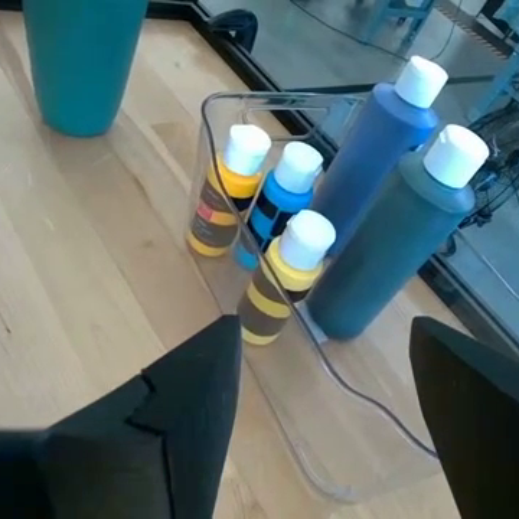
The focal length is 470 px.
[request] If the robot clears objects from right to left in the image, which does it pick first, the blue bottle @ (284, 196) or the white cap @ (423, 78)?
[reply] The white cap
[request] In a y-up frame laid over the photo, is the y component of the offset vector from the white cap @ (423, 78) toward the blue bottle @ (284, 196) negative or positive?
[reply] Negative
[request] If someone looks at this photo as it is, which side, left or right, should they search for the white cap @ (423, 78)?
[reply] Right
